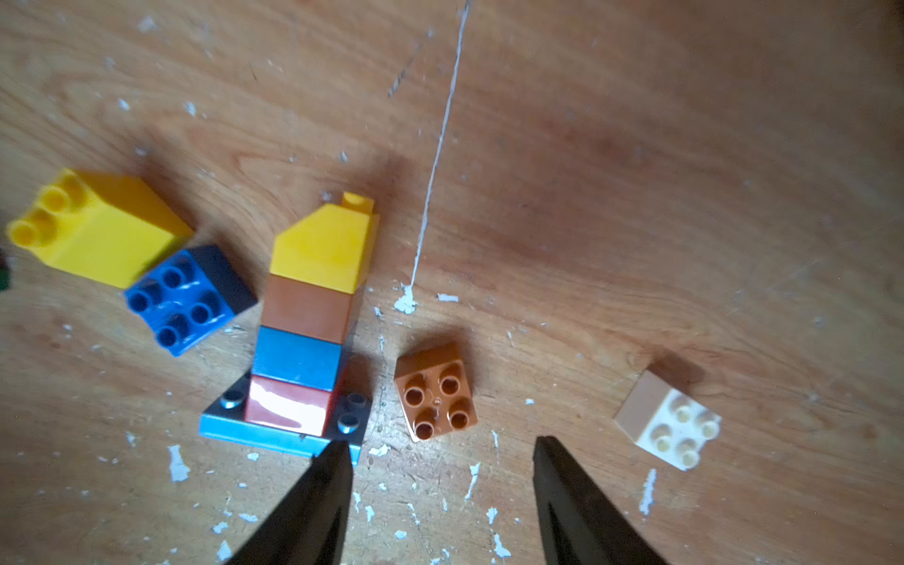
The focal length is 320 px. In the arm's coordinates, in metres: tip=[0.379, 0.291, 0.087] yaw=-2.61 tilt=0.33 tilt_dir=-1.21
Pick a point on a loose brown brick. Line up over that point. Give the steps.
Loose brown brick: at (435, 391)
Where the gripper would land: (438, 381)
Error right in the image ≈ -0.001 m
Error up in the image ≈ -0.005 m
Image right, in the arm's axes = (cos(yaw), sin(yaw)) = (cos(-2.61), sin(-2.61)) = (-0.862, -0.507)
Image up, in the arm's axes = (-sin(yaw), cos(yaw)) = (0.507, -0.862)
Move = error right × image right + error up × image up = -0.001 × (-0.862, -0.507) + (-0.005) × (0.507, -0.862) = (-0.002, 0.005) m
Target = tip + move = (0.379, 0.291) + (-0.002, 0.005) = (0.377, 0.296) m
Distance to move = √((-0.002)² + 0.005²) = 0.005 m
Lined up already (within 0.02 m)? 0.005 < 0.02, so yes
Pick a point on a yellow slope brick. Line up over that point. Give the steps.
Yellow slope brick: at (98, 224)
Where the gripper would land: (438, 381)
Error right in the image ≈ -0.128 m
Error up in the image ≈ 0.065 m
Image right, in the arm's axes = (cos(yaw), sin(yaw)) = (cos(-2.61), sin(-2.61)) = (-0.862, -0.507)
Image up, in the arm's axes = (-sin(yaw), cos(yaw)) = (0.507, -0.862)
Move = error right × image right + error up × image up = -0.128 × (-0.862, -0.507) + 0.065 × (0.507, -0.862) = (0.143, 0.009) m
Target = tip + move = (0.379, 0.291) + (0.143, 0.009) = (0.522, 0.300) m
Distance to move = √(0.143² + 0.009²) = 0.143 m
Lined up already (within 0.02 m)? 0.143 ≥ 0.02, so no
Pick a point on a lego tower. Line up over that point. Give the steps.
Lego tower: at (305, 321)
Where the gripper would land: (438, 381)
Error right in the image ≈ -0.052 m
Error up in the image ≈ 0.030 m
Image right, in the arm's axes = (cos(yaw), sin(yaw)) = (cos(-2.61), sin(-2.61)) = (-0.862, -0.507)
Image up, in the arm's axes = (-sin(yaw), cos(yaw)) = (0.507, -0.862)
Move = error right × image right + error up × image up = -0.052 × (-0.862, -0.507) + 0.030 × (0.507, -0.862) = (0.060, 0.001) m
Target = tip + move = (0.379, 0.291) + (0.060, 0.001) = (0.439, 0.292) m
Distance to move = √(0.060² + 0.001²) = 0.060 m
Lined up already (within 0.02 m)? 0.060 ≥ 0.02, so no
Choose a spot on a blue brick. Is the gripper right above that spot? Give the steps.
Blue brick: at (189, 298)
Where the gripper would land: (438, 381)
Error right in the image ≈ -0.104 m
Error up in the image ≈ 0.036 m
Image right, in the arm's axes = (cos(yaw), sin(yaw)) = (cos(-2.61), sin(-2.61)) = (-0.862, -0.507)
Image up, in the arm's axes = (-sin(yaw), cos(yaw)) = (0.507, -0.862)
Move = error right × image right + error up × image up = -0.104 × (-0.862, -0.507) + 0.036 × (0.507, -0.862) = (0.108, 0.022) m
Target = tip + move = (0.379, 0.291) + (0.108, 0.022) = (0.487, 0.313) m
Distance to move = √(0.108² + 0.022²) = 0.110 m
Lined up (within 0.02 m)? 0.110 ≥ 0.02, so no
